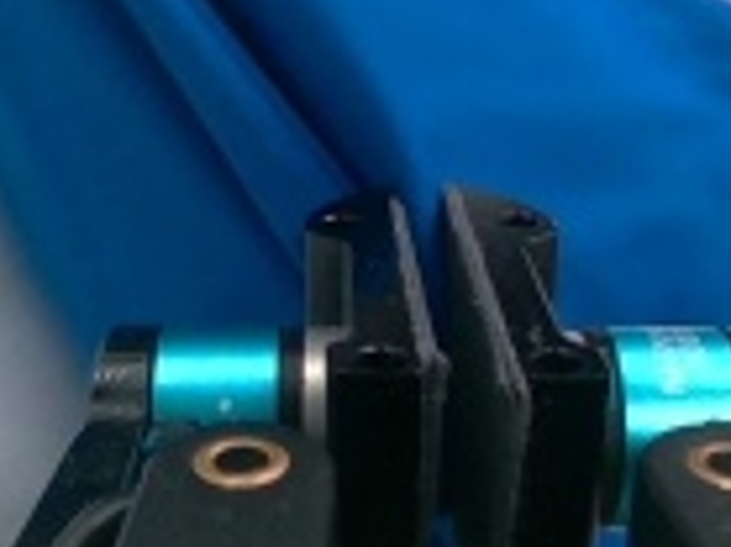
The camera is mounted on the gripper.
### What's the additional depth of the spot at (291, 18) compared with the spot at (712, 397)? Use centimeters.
3.6 cm

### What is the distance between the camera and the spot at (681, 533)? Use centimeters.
6.9 cm

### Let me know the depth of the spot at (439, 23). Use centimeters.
28.3 cm

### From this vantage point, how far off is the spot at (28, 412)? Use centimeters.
17.6 cm

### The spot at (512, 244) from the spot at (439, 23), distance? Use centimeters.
18.5 cm

